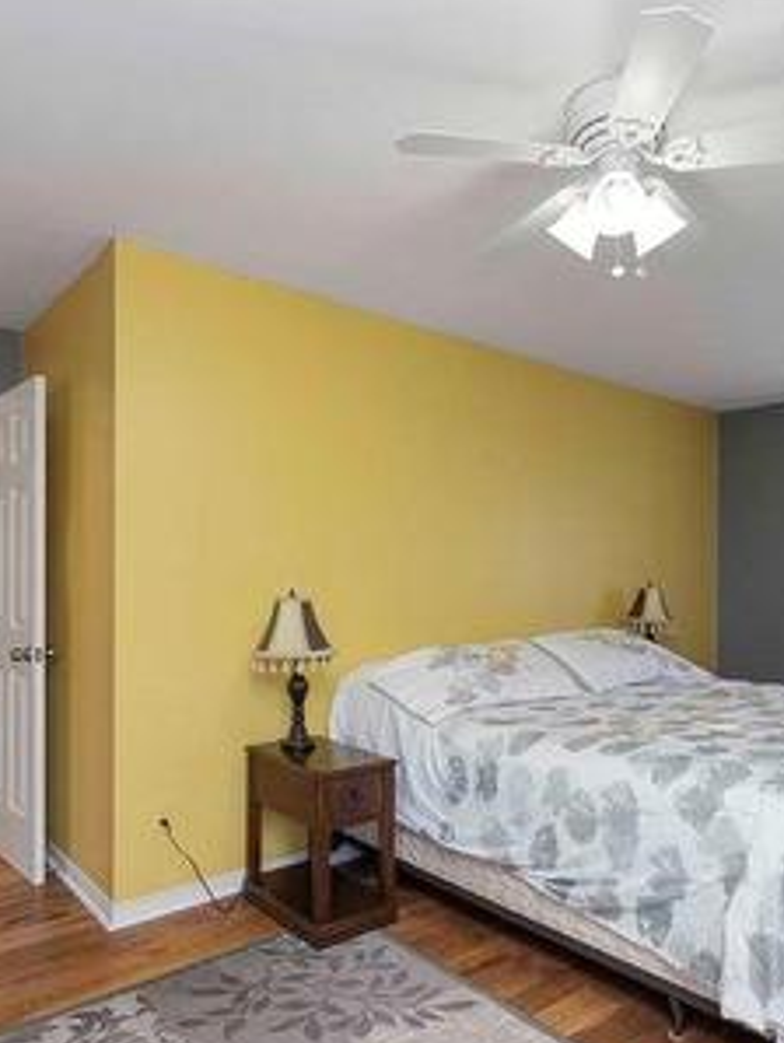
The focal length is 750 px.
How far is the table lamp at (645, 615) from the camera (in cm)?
422.3
